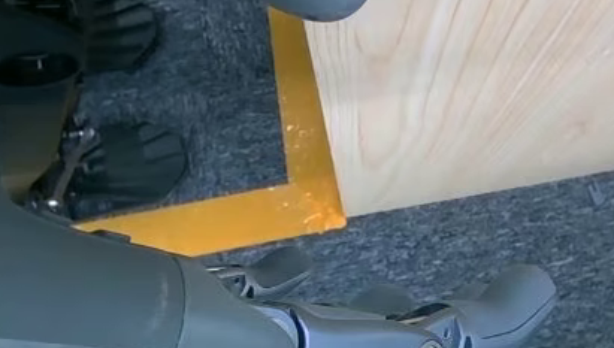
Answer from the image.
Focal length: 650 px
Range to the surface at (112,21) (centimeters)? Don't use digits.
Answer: Seventy-eight centimetres
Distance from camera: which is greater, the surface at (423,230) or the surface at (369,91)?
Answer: The surface at (423,230)
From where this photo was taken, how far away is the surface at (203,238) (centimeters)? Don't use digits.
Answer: Seventy-six centimetres
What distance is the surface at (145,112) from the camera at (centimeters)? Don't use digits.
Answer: Seventy-eight centimetres
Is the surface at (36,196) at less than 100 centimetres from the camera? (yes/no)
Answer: Yes
